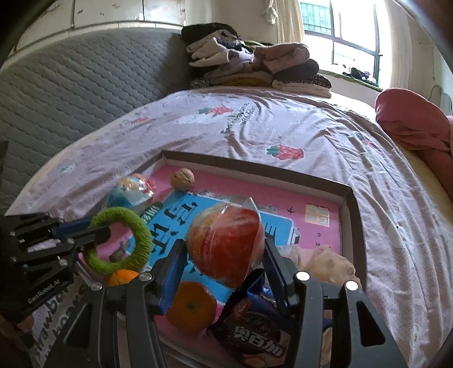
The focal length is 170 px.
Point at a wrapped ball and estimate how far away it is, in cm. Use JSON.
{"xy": [226, 240], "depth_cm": 9.2}
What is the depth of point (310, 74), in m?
0.77
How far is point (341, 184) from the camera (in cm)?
18.9
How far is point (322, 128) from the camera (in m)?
0.38
